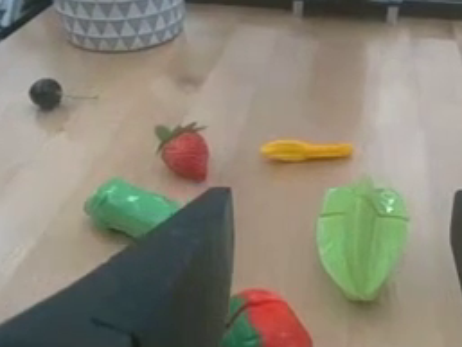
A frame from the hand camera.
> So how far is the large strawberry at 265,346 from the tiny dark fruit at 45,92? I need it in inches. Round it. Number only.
13
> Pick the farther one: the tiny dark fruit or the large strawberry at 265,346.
tiny dark fruit
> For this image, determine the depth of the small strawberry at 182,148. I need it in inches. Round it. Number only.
16
